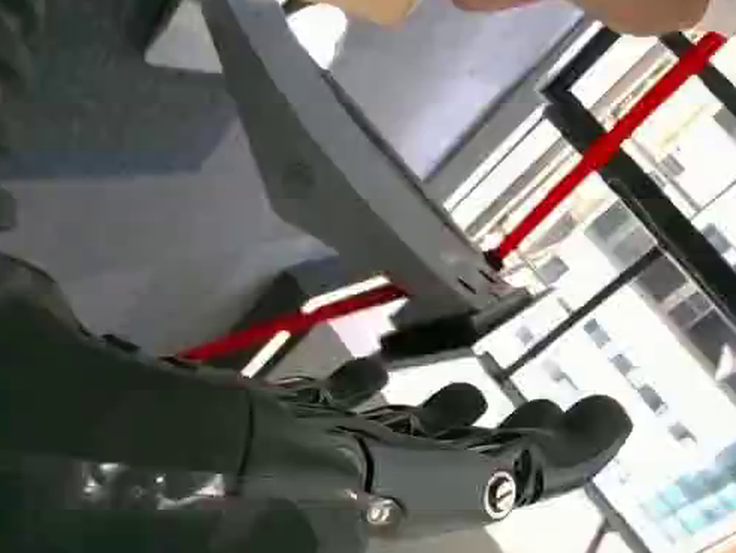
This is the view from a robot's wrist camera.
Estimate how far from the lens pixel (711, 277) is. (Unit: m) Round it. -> 3.33 metres.
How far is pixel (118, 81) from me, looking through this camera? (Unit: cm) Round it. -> 165 centimetres.
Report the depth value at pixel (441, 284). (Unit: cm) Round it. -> 131 centimetres.
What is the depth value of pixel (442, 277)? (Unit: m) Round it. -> 1.31 metres.
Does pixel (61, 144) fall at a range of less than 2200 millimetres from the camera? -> Yes.
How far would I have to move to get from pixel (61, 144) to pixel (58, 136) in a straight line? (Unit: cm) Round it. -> 4 centimetres.
